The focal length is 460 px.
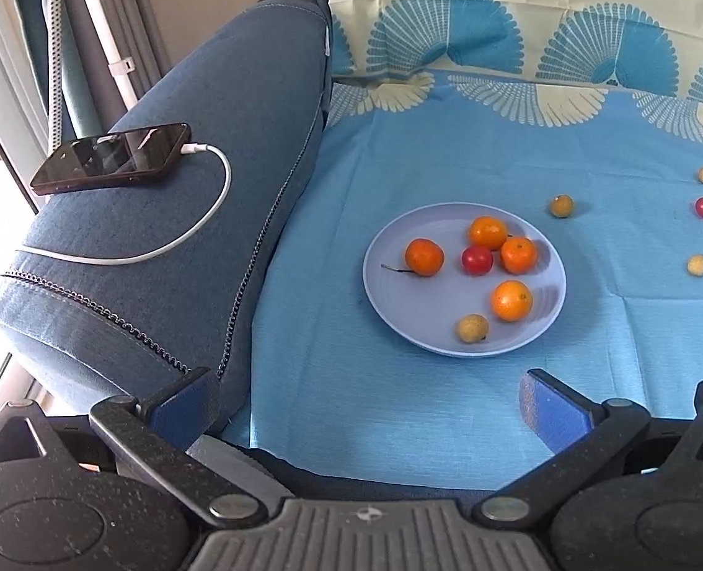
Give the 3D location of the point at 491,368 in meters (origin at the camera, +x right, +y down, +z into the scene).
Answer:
(0.118, 0.072, 0.376)

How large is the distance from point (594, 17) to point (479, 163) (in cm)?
34.5

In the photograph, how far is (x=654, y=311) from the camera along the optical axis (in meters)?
0.384

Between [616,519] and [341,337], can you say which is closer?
[616,519]

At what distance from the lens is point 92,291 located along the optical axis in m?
0.282

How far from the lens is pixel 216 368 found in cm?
34.9

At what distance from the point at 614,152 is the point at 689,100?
268mm

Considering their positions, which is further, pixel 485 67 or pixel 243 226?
pixel 485 67

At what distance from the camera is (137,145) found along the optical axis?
361mm

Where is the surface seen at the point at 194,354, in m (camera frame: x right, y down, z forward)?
(-0.118, 0.052, 0.330)

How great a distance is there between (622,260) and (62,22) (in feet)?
3.071

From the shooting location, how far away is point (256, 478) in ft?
1.038

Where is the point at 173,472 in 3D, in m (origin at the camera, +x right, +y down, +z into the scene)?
(-0.030, 0.032, 0.069)

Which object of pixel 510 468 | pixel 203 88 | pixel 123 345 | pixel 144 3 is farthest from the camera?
pixel 144 3

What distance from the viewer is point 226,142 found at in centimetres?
41.6

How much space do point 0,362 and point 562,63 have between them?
130.0cm

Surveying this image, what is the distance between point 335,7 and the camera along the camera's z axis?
63.4 centimetres

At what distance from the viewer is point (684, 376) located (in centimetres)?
33.4

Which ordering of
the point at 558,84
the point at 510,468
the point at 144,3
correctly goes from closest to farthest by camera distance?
the point at 510,468 < the point at 558,84 < the point at 144,3

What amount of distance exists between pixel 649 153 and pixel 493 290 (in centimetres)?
36.3

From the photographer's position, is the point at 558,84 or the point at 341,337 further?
the point at 558,84

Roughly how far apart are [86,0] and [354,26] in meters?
0.478

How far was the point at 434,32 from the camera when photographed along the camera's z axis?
0.634m
